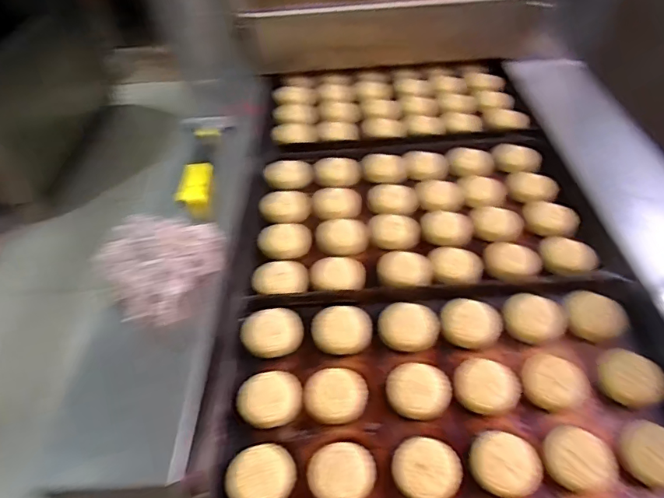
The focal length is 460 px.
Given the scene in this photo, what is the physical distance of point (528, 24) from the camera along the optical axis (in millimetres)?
1108

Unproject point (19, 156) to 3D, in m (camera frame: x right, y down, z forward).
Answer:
(-1.527, -0.454, 2.344)

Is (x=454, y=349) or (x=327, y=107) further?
(x=327, y=107)

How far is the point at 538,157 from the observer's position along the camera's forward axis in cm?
91.0

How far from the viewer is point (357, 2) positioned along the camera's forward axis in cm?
108.7

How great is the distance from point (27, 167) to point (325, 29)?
1.97 m

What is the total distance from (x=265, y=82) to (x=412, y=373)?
0.86m

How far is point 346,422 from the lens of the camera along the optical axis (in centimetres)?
59.7

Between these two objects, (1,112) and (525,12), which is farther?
(1,112)

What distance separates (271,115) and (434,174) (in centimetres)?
42.7

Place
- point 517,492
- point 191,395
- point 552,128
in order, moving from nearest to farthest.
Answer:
point 517,492 → point 191,395 → point 552,128

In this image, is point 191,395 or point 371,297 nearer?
point 191,395

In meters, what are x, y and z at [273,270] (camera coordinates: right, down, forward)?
(-0.096, 0.036, 0.773)

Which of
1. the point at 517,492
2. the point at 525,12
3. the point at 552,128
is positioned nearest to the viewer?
the point at 517,492

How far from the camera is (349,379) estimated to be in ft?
2.03

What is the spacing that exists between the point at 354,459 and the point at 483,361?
0.21m

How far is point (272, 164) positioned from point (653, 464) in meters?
0.80

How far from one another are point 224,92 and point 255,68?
177 mm

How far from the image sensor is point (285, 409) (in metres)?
0.60

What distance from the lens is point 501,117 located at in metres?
1.02

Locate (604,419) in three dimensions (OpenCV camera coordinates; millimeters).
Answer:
(342, 214, 567)

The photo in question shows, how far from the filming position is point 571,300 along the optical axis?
66.3 cm

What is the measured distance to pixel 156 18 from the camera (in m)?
1.21
